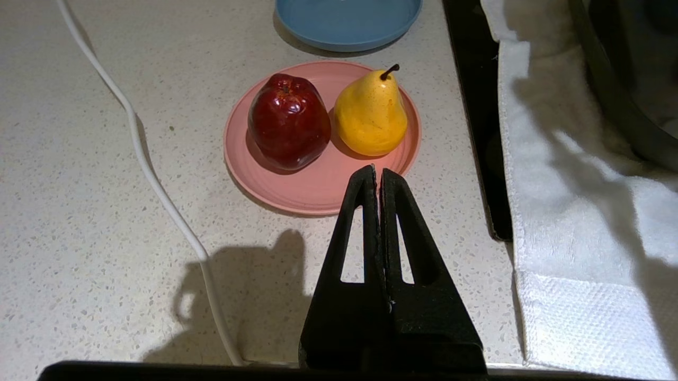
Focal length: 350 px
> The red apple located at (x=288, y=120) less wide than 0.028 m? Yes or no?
No.
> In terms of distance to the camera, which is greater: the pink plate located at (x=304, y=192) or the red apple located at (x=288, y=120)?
The pink plate.
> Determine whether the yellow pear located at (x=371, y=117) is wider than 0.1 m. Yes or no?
No.
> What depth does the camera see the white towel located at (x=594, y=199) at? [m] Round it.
Approximately 0.30 m.
